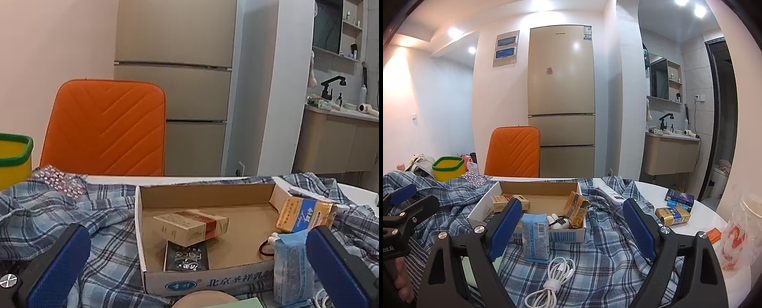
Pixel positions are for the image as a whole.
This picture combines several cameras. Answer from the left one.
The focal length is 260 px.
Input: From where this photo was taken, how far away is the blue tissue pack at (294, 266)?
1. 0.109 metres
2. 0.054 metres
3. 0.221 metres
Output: 3
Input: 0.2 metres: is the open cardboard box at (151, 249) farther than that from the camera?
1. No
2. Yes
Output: 2
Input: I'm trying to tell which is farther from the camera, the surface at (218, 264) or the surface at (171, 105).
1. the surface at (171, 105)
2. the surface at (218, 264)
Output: 1
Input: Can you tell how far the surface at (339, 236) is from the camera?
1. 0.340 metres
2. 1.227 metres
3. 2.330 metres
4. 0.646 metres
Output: 1
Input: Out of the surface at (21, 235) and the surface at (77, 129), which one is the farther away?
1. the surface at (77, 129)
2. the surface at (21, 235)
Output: 1
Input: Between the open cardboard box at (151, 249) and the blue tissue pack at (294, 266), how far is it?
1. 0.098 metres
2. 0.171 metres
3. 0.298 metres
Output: 2
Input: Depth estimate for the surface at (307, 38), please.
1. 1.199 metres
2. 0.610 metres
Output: 1
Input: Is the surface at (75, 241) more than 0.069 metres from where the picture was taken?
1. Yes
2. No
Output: 1
